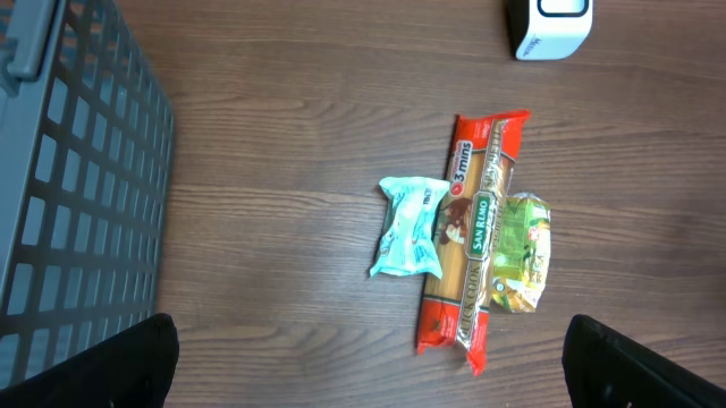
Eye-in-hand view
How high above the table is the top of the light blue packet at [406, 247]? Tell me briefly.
Its top is 1.4 inches up.
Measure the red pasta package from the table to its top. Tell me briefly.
Its top is 2.2 inches up.
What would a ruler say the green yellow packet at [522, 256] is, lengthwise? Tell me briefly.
5.4 inches or so.
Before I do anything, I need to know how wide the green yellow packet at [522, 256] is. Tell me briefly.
Around 2.4 inches, I'd say.
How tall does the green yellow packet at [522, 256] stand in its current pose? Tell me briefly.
Its top is 2.1 inches up.
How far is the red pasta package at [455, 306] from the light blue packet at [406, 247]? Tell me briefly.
~3.3 inches
